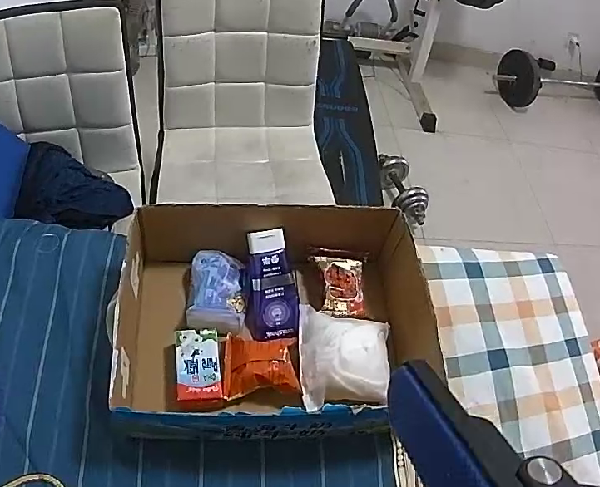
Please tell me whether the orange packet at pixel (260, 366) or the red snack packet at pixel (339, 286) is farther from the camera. The red snack packet
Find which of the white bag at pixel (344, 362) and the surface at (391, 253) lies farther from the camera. The surface at (391, 253)
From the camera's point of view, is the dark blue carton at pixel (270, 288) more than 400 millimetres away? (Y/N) Y
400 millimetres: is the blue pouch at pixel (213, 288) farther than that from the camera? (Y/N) Y
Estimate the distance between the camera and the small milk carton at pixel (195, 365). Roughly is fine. 552 millimetres
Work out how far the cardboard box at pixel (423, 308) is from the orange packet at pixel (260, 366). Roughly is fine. 196 millimetres
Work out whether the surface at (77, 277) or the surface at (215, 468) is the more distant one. The surface at (77, 277)
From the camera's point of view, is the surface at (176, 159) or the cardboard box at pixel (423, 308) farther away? The surface at (176, 159)
